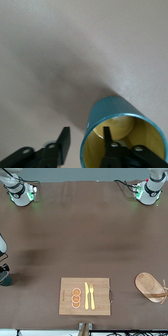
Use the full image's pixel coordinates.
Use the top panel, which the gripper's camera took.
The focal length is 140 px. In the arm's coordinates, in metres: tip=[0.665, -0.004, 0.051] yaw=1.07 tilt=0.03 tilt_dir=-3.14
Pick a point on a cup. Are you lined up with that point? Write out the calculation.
Cup: pixel (117, 106)
Going straight down, the gripper lands at: (86, 133)
Offset right in the picture: about 0.036 m
Offset up in the picture: about 0.037 m
Picture right, in the arm's axes = (cos(yaw), sin(yaw)) = (cos(1.07), sin(1.07)) = (0.480, 0.877)
Picture up, in the arm's axes = (-sin(yaw), cos(yaw)) = (-0.877, 0.480)
Move = offset right * picture right + offset up * picture up = 0.036 * (0.480, 0.877) + 0.037 * (-0.877, 0.480) = (-0.015, 0.049) m
Goal = tip + move = (0.665, -0.004) + (-0.015, 0.049) = (0.650, 0.045) m
Length of the move = sqrt((-0.015)^2 + 0.049^2) = 0.051 m
Lined up (within 0.02 m)? 0.051 >= 0.02, so no
